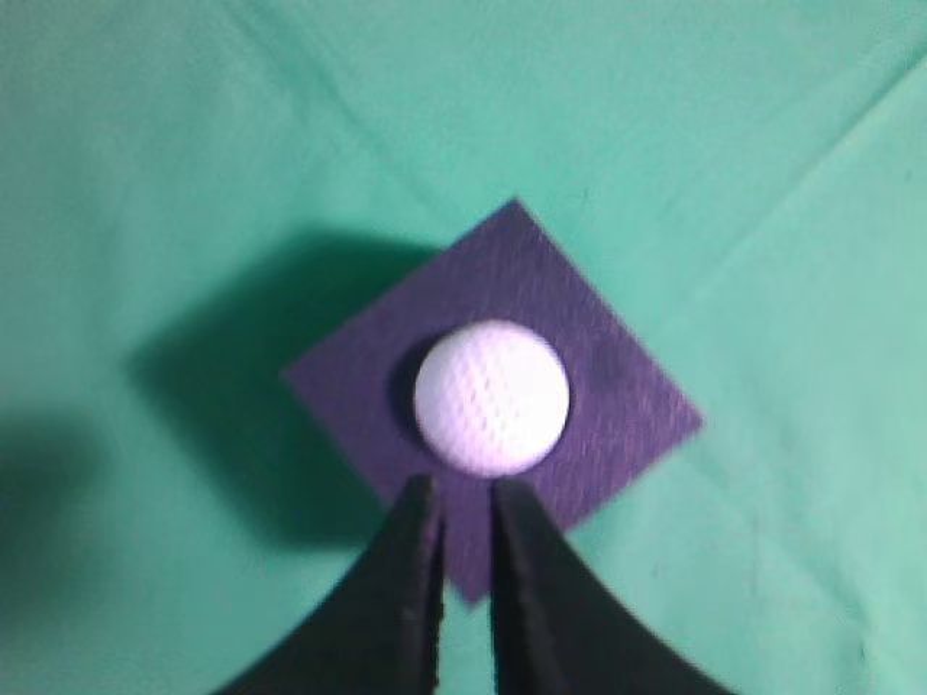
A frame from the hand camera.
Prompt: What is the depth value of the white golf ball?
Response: 17.5 centimetres

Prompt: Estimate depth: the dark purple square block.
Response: 18.9 centimetres

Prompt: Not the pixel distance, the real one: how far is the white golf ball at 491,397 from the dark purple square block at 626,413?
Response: 3.9 centimetres

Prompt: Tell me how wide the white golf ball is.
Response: 4.0 centimetres

